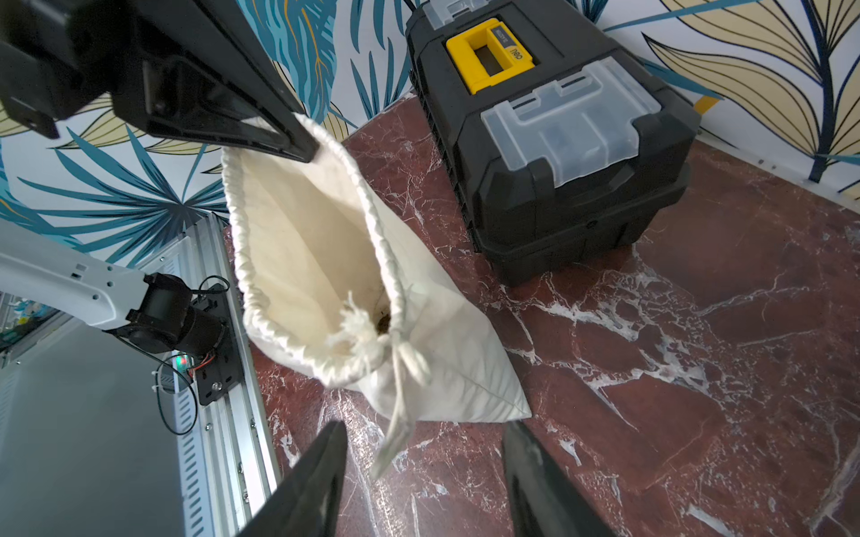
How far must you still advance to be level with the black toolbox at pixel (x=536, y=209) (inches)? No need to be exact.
8 in
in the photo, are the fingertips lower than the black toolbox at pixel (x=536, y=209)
Yes
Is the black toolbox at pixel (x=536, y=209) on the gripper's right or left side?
Right
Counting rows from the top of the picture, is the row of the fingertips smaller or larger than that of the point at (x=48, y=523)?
Smaller
